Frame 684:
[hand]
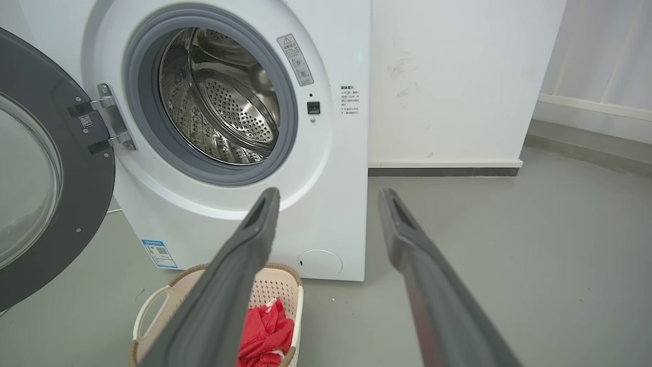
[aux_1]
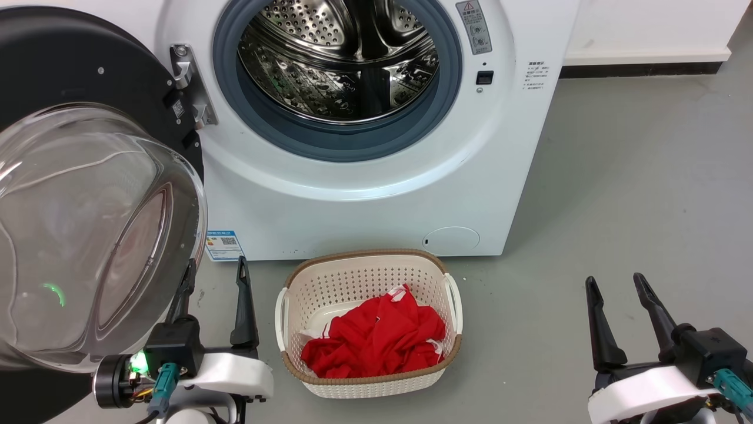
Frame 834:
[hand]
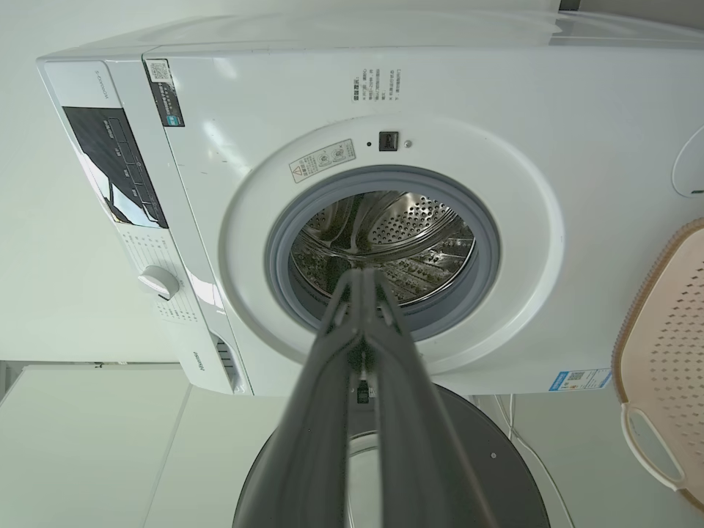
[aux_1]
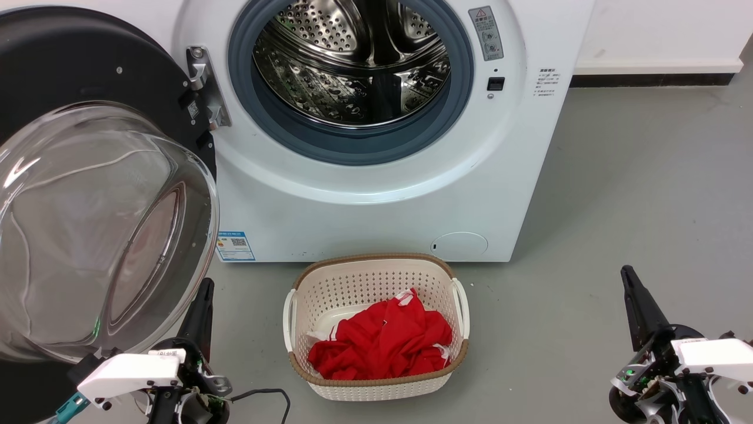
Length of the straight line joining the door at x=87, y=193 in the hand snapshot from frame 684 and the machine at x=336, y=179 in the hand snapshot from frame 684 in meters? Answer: The distance is about 0.479 metres.
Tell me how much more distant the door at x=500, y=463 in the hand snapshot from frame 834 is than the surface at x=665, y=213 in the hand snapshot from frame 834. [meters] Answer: I'd say 0.108 metres.
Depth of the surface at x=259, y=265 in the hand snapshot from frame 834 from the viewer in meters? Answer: Roughly 0.528 metres from the viewpoint.
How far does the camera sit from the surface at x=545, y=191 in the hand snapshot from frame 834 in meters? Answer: Roughly 0.442 metres from the viewpoint.
